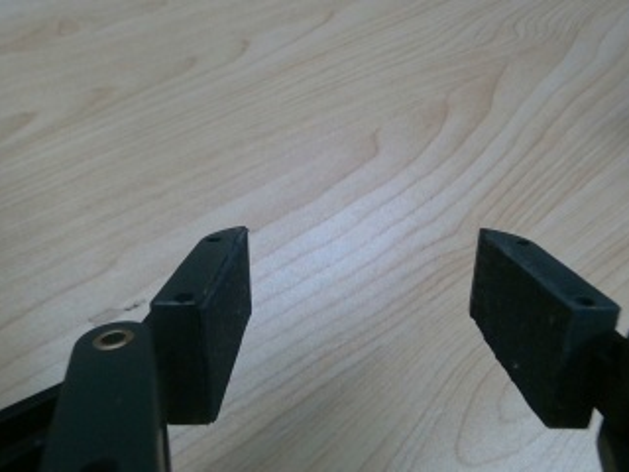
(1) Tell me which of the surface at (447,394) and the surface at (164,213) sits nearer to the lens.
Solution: the surface at (447,394)
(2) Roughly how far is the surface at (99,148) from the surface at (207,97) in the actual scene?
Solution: 5.8 centimetres
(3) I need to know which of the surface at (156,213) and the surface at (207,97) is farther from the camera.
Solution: the surface at (207,97)
